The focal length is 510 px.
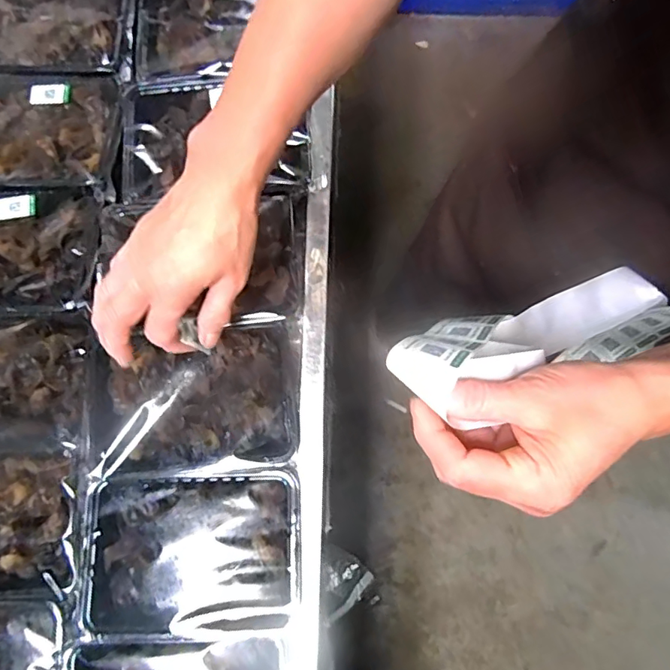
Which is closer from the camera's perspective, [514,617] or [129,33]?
[129,33]

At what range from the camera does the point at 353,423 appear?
1277 millimetres

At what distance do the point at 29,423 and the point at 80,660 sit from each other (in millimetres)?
192

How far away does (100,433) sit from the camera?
1.386 feet

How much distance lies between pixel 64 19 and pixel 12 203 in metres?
0.202

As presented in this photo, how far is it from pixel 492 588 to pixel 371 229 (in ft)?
3.060

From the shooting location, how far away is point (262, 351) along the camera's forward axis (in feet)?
1.440

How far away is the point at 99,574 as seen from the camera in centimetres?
39.8

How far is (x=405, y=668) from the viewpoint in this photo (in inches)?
45.20

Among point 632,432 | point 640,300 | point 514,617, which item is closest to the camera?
point 632,432

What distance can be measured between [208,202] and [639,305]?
308 mm

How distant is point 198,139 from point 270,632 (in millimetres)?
360

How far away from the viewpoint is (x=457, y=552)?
1.183m

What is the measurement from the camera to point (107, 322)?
1.181ft

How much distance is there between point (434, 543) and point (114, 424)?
0.967 meters

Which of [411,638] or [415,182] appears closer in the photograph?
[411,638]

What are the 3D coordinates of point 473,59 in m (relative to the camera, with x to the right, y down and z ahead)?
(0.371, -0.737, 1.356)

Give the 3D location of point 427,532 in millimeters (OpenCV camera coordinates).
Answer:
(217, 467, 1195)

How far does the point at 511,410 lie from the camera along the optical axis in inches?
9.93

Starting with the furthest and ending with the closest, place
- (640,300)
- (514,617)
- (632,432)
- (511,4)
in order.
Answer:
(511,4), (514,617), (640,300), (632,432)

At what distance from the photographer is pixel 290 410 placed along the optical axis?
420mm

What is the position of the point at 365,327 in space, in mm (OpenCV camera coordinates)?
(80, -19, 1337)

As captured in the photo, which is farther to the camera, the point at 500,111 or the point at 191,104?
the point at 500,111
